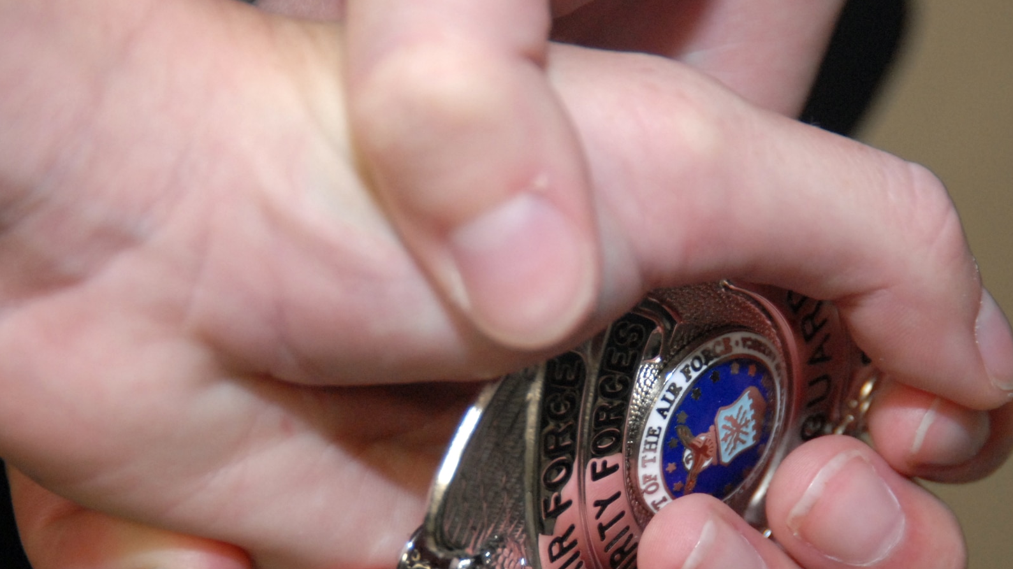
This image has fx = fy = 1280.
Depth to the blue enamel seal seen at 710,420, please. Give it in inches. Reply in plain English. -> Approximately 4.9 inches.
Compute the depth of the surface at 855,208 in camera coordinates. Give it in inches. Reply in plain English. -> Estimated at 4.4 inches.
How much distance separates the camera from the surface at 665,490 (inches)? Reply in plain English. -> Estimated at 4.9 inches.
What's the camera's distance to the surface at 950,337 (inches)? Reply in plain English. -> Approximately 4.8 inches.
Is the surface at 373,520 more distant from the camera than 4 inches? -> Yes
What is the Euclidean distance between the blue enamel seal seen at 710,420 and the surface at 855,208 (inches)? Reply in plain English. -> About 1.0 inches.
